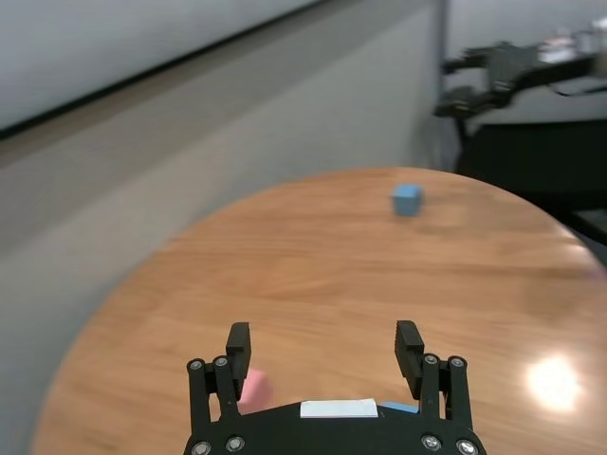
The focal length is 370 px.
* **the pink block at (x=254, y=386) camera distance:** 306 mm
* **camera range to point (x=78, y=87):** 473 mm
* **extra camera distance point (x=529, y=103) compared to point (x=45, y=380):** 711 mm
